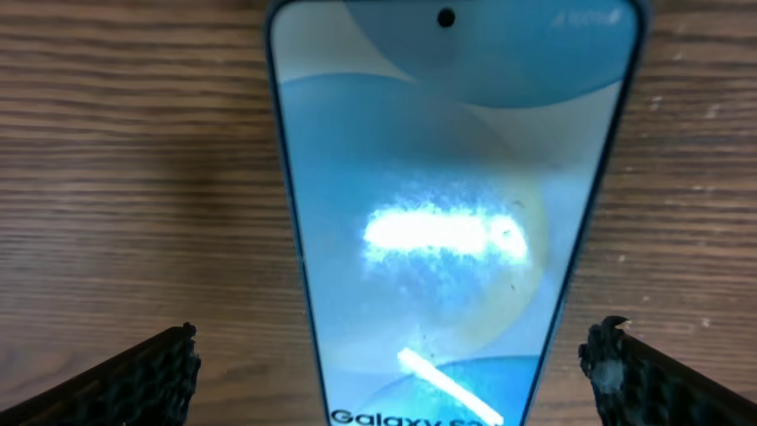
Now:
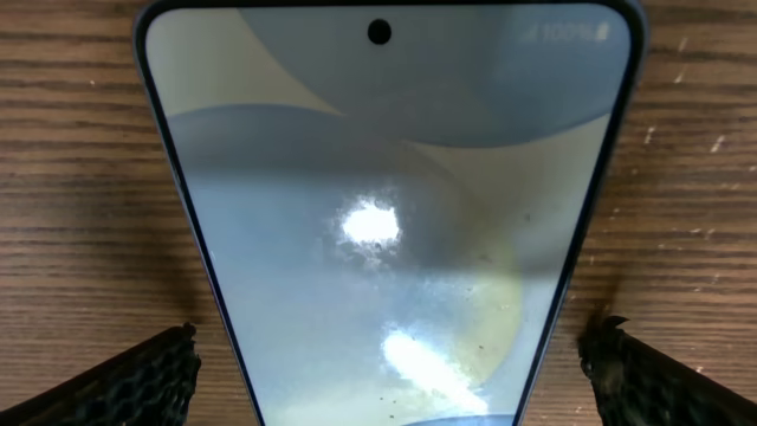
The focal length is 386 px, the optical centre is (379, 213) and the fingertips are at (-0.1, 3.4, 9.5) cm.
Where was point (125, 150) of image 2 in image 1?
[234, 114]
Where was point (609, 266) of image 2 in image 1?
[623, 219]
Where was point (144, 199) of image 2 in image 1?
[242, 155]
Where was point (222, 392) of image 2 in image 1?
[284, 335]
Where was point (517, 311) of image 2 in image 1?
[544, 253]
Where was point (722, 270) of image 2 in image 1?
[722, 225]
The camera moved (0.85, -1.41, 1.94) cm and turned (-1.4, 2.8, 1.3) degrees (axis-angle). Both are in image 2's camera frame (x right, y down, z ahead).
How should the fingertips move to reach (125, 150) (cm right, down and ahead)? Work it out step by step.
In image 1: (234, 114)
Lens distortion: small
Without the rotation = (234, 114) rotated by (1.4, -2.8, -1.3) degrees = (209, 105)
Shift in x = 209 - 125 = 84 px
Pixels from centre = 209 - 379 = -170 px
Depth = (focal length * move right - pixels from centre * move ahead) / shift = (386 * 0.85 - (-170) * 1.94) / 84 = (328.1 - (-329.8)) / 84 = 657.9 / 84 = 7.8 cm
Right of the camera = (x - centre x) * depth / focal length = (125 - 379) * 7.8 / 386 = -5.1 cm
Down from the camera = (y - centre y) * depth / focal length = (150 - 213) * 7.8 / 386 = -1.3 cm
Offset = (right, down, depth) - fingertips = (-5.1, -1.3, 7.8) - (-0.1, 3.4, 9.5) = (-5.0, -4.7, -1.7) cm
Would closing now pinch that exact spot? no
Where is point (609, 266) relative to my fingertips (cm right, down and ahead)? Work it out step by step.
In image 1: (623, 219)
Lens distortion: small
Without the rotation = (623, 219) rotated by (1.4, -2.8, -1.3) degrees = (597, 204)
Shift in y = 204 - 266 = -62 px
Pixels from centre = 204 - 213 = -9 px
Depth = (focal length * move down - pixels from centre * move ahead) / shift = (386 * (-1.41) - (-9) * 1.94) / (-62) = (-544.26 - (-17.46)) / (-62) = -526.8 / (-62) = 8.5 cm
Right of the camera = (x - centre x) * depth / focal length = (609 - 379) * 8.5 / 386 = 5.1 cm
Down from the camera = (y - centre y) * depth / focal length = (266 - 213) * 8.5 / 386 = 1.2 cm
Offset = (right, down, depth) - fingertips = (5.1, 1.2, 8.5) - (-0.1, 3.4, 9.5) = (5.2, -2.2, -1.0) cm
Would closing now pinch that exact spot? no
